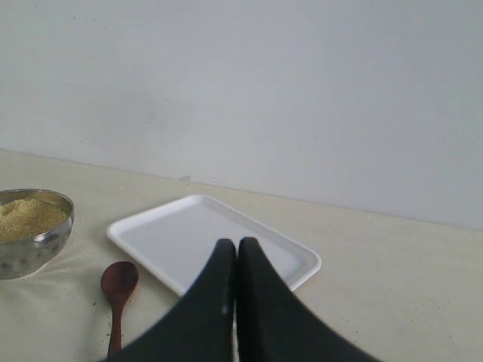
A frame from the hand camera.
1. If the image centre were the origin and the x-axis pointed right, would the metal bowl @ (23, 256)'s x value be negative or positive?
Negative.
2. If the metal bowl @ (23, 256) is the target, which direction of camera turn would worsen the aim, left or right?
Right.
